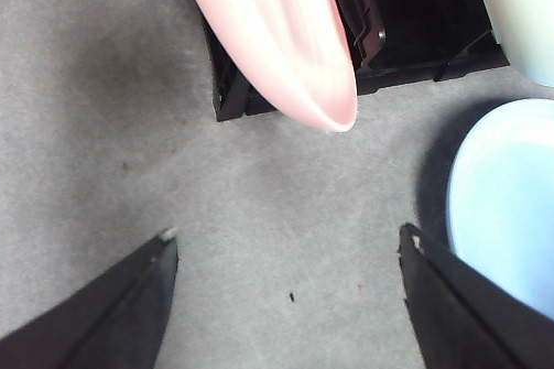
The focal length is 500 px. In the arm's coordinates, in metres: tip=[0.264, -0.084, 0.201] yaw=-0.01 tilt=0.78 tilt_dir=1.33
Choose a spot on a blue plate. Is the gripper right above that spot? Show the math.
Blue plate: at (542, 181)
Where the gripper would land: (222, 293)
Error right in the image ≈ 0.225 m
Error up in the image ≈ 0.079 m
Image right, in the arm's axes = (cos(yaw), sin(yaw)) = (cos(-0.01), sin(-0.01)) = (1.000, -0.010)
Image up, in the arm's axes = (-sin(yaw), cos(yaw)) = (0.010, 1.000)
Move = error right · image right + error up · image up = 0.225 · (1.000, -0.010) + 0.079 · (0.010, 1.000) = (0.226, 0.077) m
Target = tip + move = (0.264, -0.084) + (0.226, 0.077) = (0.490, -0.007) m
Length of the move = √(0.226² + 0.077²) = 0.239 m
Lined up (within 0.02 m)? 0.239 ≥ 0.02, so no
